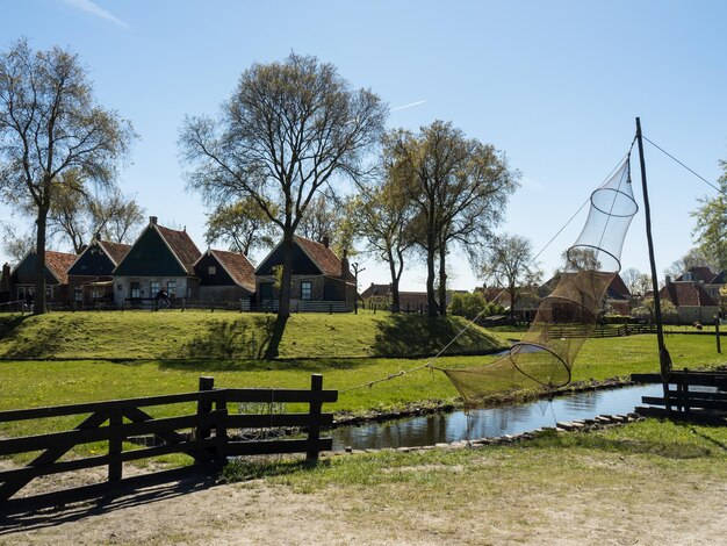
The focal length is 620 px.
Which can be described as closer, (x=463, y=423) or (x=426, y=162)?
(x=463, y=423)

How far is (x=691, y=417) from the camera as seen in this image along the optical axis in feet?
50.2

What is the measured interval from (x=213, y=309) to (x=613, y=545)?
44.2 m

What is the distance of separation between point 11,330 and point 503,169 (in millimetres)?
38912

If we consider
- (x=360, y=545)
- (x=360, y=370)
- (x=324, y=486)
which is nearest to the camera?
(x=360, y=545)

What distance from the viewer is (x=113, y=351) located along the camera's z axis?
34500mm

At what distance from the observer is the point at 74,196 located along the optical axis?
46.9 meters

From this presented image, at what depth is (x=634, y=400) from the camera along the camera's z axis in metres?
22.9

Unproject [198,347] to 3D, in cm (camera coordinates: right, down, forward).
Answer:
(-950, 430, 3569)

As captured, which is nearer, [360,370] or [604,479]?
[604,479]

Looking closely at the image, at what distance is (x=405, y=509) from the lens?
811cm

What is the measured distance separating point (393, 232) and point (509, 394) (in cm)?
4574

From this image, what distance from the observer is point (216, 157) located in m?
42.1

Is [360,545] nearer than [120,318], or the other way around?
[360,545]

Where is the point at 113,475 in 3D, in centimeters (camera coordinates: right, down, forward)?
(-365, 295, 906)

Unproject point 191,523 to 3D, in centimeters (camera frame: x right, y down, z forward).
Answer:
(-212, 307, 762)

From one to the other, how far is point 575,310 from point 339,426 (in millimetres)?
7135

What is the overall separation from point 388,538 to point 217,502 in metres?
2.76

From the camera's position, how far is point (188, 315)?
4219 centimetres

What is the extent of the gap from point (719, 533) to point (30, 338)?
37387 mm

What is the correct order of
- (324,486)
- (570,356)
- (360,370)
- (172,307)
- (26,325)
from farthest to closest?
(172,307), (26,325), (360,370), (570,356), (324,486)

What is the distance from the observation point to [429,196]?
52.7m

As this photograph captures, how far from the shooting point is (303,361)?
34.5 meters
